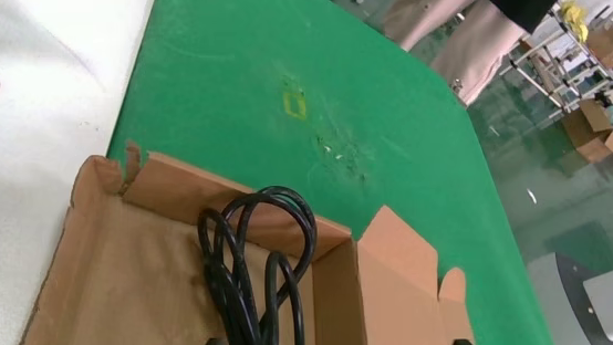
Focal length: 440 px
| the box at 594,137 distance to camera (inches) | 172.9 |
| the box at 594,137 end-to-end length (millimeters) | 558 |
